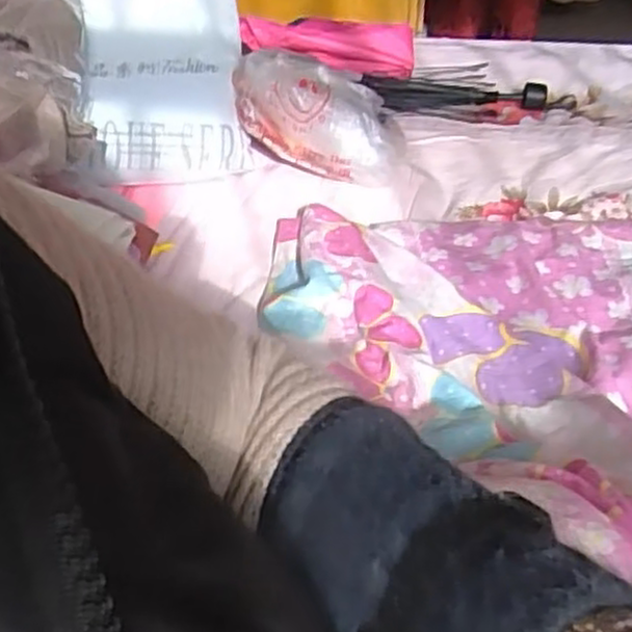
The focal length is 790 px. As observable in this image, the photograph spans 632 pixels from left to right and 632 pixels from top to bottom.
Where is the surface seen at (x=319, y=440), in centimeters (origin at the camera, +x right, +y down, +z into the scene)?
(0.1, 4.5, 28.4)

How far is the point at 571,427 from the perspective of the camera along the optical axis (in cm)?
64.1

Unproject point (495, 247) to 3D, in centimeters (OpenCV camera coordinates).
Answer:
(19.6, -7.5, 86.9)

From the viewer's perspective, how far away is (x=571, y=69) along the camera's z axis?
119.0cm

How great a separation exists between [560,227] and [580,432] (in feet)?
1.14

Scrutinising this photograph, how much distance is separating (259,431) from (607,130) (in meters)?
0.93

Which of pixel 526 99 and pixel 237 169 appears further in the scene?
pixel 526 99

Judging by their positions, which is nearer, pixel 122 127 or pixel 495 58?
pixel 122 127

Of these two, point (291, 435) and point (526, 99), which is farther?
point (526, 99)

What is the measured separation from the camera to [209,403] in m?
0.27

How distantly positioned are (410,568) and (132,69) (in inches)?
33.62

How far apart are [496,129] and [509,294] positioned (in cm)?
36.3

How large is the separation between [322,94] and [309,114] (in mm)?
33

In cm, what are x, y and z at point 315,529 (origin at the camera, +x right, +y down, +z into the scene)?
(0.0, 7.2, 26.5)

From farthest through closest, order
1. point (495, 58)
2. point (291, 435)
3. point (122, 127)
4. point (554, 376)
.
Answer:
point (495, 58), point (122, 127), point (554, 376), point (291, 435)

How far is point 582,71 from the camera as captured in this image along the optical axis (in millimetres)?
1181

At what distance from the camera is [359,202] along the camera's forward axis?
3.313 ft

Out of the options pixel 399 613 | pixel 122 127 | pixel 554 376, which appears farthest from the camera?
pixel 122 127

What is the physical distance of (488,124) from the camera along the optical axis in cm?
109.8

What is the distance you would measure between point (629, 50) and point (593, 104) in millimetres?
234

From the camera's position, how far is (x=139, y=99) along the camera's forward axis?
945mm

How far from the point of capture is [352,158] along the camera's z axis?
96.5 cm

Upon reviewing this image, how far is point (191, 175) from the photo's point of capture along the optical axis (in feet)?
3.23
